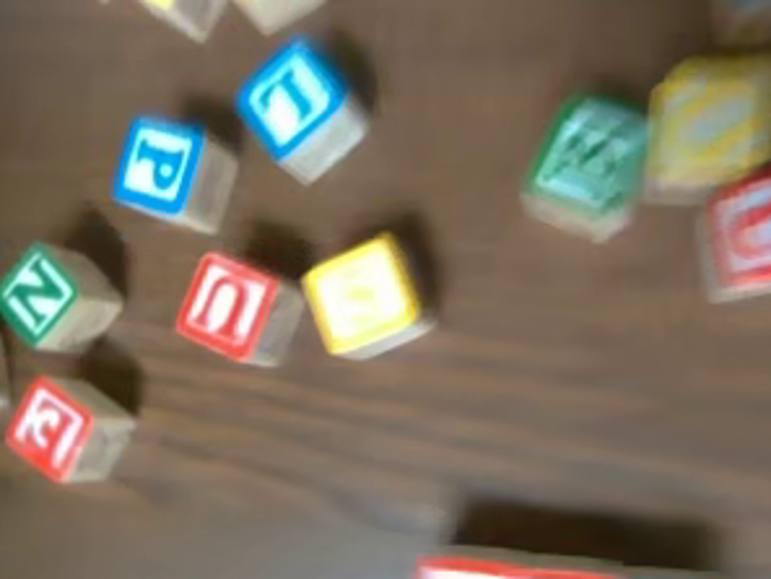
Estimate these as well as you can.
Q1. How much is the width of the block at pixel (245,307)?
[A] 64 millimeters
[B] 41 millimeters
A1. B

Q2. What depth would a depth sensor at the camera report for the block at pixel (245,307)?
[A] 66 millimeters
[B] 292 millimeters
[C] 139 millimeters
A2. B

